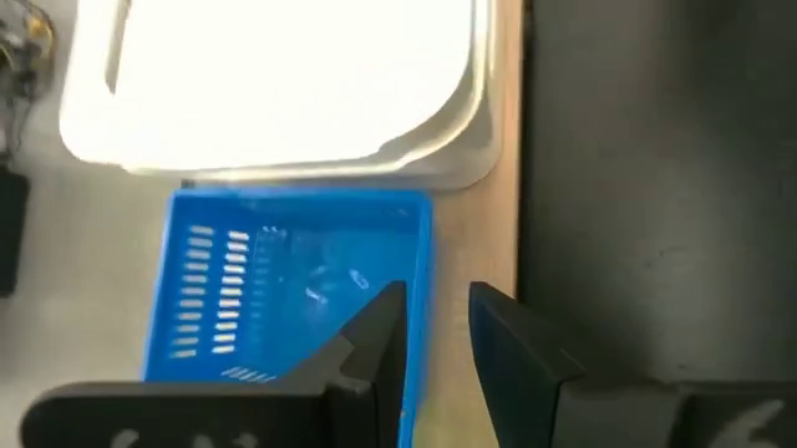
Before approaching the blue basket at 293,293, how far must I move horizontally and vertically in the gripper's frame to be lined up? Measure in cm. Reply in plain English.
Move the gripper 7.6 cm left and 6.4 cm down.
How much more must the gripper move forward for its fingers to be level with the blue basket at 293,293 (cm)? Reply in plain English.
11.6 cm more.
